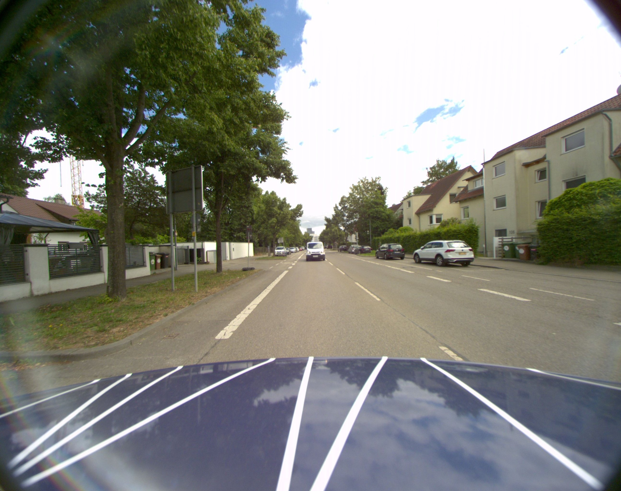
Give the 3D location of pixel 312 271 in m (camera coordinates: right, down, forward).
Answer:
(0.03, 1.52, 14.29)

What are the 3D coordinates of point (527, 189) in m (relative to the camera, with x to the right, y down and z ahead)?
(16.97, -4.54, 17.14)

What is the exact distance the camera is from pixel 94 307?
18.4 ft

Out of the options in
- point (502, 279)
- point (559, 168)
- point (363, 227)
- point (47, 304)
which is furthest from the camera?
point (363, 227)

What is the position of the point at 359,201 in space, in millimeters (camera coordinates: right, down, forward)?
(10599, -10379, 48951)

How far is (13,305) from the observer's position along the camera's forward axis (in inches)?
264

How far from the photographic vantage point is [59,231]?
871cm

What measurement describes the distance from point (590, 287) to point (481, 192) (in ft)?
56.6

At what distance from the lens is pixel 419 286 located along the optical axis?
8186 millimetres

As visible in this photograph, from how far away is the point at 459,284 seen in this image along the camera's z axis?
8297mm

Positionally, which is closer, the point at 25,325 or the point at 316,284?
the point at 25,325

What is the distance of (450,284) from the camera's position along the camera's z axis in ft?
27.9

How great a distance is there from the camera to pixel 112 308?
542cm

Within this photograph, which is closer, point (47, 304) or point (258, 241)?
point (47, 304)

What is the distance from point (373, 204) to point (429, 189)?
9497mm

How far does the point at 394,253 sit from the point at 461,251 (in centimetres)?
734

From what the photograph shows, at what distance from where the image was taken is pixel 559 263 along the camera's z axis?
35.9 ft

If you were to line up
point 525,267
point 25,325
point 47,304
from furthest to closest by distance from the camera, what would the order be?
point 525,267
point 47,304
point 25,325

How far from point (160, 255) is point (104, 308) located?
9.73 metres

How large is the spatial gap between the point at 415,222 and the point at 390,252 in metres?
16.1

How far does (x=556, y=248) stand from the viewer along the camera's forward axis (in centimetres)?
1108

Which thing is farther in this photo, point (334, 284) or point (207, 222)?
point (207, 222)

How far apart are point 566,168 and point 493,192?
5.37 m
